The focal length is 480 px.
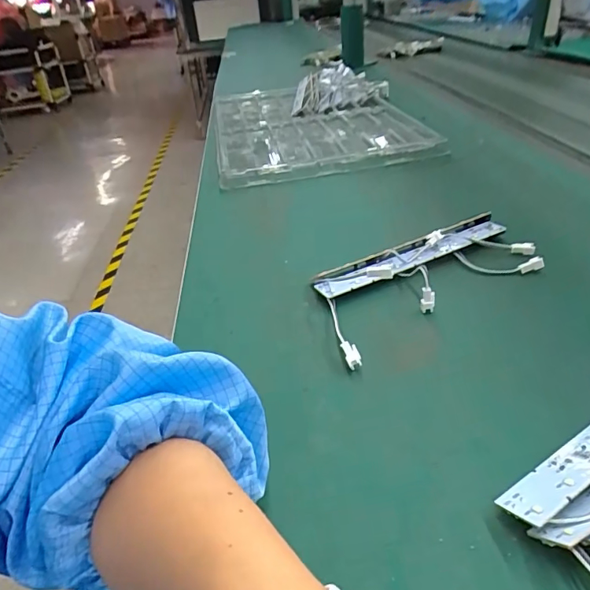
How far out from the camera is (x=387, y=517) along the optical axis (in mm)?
239

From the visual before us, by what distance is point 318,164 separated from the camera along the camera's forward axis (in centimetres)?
64.2

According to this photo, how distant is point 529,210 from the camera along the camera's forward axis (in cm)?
52.5

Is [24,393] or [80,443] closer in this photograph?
[80,443]

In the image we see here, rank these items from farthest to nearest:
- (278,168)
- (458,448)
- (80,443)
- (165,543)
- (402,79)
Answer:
(402,79), (278,168), (458,448), (80,443), (165,543)

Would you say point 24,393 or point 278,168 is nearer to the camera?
point 24,393

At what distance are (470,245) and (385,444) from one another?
0.232m

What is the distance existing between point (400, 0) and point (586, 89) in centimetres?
152.7

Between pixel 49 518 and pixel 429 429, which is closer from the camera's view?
pixel 49 518

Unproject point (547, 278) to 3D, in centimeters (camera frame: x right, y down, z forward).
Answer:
(21.2, -1.4, 40.1)

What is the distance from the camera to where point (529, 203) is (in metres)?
0.534

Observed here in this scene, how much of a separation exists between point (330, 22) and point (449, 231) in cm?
188.9

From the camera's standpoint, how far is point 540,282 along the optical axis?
0.399 m

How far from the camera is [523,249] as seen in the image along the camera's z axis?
0.426 meters

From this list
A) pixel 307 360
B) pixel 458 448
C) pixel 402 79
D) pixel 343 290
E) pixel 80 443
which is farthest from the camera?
pixel 402 79

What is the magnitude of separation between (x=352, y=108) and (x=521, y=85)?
51.1 cm

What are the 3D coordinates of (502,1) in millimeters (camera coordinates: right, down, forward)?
(795, -1124, 1833)

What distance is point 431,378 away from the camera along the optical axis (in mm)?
326

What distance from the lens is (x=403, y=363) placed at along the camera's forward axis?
0.336 metres

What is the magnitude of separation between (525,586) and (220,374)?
0.165m

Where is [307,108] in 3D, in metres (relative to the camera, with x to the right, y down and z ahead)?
(0.024, -0.348, 0.894)

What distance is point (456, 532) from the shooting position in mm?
231

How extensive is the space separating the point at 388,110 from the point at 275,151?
0.253 metres
